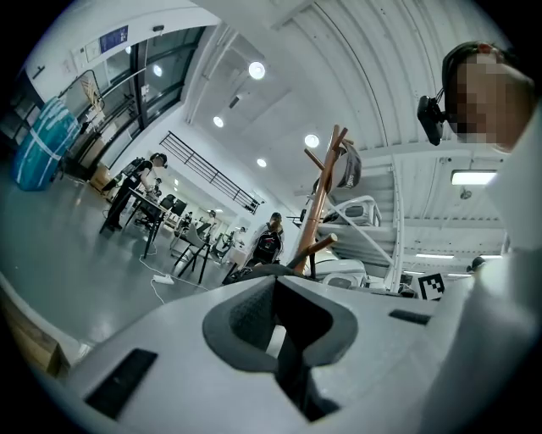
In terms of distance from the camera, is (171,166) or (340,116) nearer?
(340,116)

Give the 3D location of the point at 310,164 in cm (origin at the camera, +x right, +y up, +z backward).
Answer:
(150.2, 197.6, -483.1)

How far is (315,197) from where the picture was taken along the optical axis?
1.160ft

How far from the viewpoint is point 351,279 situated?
1.803 feet

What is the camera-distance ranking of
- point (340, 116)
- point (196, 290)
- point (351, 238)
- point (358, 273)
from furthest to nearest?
1. point (196, 290)
2. point (340, 116)
3. point (351, 238)
4. point (358, 273)

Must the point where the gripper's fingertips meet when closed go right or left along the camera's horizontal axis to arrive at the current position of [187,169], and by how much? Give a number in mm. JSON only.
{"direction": "left", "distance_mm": 3458}

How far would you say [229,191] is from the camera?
5741 millimetres

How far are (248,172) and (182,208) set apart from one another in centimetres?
373.9

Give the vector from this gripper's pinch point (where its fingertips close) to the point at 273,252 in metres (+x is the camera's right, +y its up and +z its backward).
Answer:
(0.005, -0.405, -1.389)

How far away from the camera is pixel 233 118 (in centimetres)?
401.7

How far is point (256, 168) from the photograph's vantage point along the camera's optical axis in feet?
20.366

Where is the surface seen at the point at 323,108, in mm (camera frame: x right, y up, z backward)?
(622, 1295, -1234)

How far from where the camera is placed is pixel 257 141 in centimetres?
480.8

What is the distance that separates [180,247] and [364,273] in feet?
11.651

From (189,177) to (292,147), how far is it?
4.239 m

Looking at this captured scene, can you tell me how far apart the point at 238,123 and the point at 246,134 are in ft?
1.825

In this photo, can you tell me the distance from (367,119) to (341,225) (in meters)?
1.455

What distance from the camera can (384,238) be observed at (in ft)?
1.944

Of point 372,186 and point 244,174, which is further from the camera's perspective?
point 244,174

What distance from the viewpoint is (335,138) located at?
43.6cm

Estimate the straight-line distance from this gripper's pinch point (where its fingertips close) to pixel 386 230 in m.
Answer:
0.712

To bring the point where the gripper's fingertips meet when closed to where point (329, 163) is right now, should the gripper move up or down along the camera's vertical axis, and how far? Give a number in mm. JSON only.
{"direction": "up", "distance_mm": 223}

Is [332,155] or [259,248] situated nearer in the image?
[332,155]

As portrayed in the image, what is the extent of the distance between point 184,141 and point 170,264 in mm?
5035

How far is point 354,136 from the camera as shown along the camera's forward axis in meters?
1.394

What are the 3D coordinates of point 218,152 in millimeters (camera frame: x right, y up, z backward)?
(-2445, 2811, -5217)

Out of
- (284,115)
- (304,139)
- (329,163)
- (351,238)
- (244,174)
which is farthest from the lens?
(244,174)
